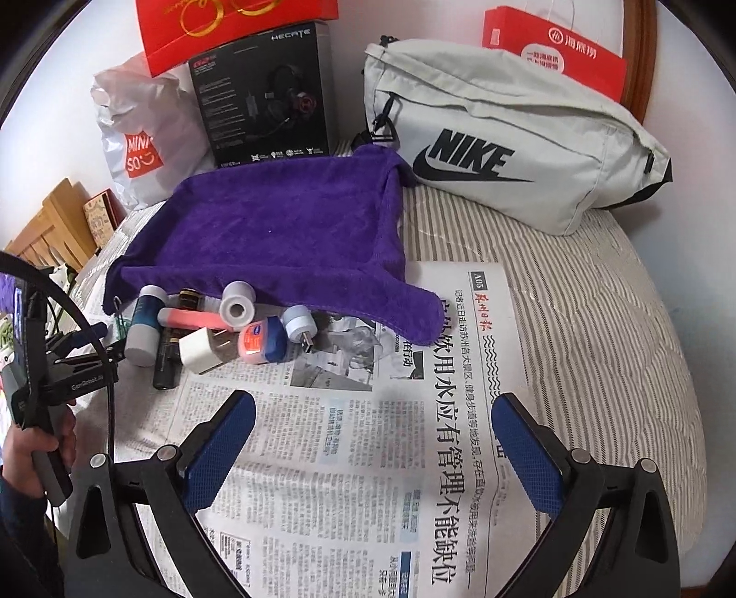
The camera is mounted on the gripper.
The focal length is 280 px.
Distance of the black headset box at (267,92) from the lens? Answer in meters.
~0.302 m
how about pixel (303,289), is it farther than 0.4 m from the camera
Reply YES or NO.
NO
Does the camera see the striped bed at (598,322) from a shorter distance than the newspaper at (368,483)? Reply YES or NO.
NO
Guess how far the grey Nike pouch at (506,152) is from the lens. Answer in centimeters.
~23.7 cm
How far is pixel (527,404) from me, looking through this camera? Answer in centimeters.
~17.7 cm
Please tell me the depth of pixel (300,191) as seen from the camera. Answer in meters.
~0.338 m
